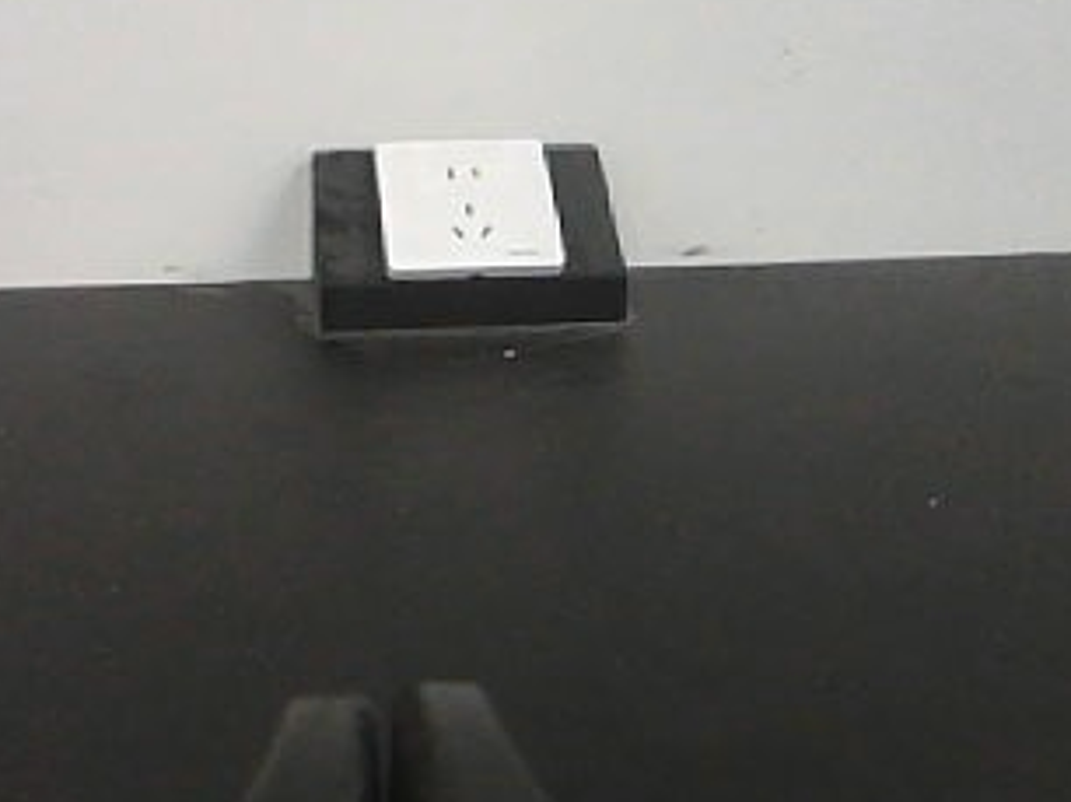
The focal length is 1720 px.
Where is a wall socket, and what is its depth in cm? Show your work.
Position in the image: (470, 208)
Opposite edges: (384, 211), (555, 206)
Apparent span = sqrt((555 - 384)^2 + (211 - 206)^2) = 171 px
Actual span ≈ 8.3 cm
Distance from the camera = focal length * actual span / apparent span = 1720 * 8.3 / 171 = 83.5 cm
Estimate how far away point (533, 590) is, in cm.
56.2
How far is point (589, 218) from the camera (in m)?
0.835
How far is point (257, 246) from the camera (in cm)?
88.6
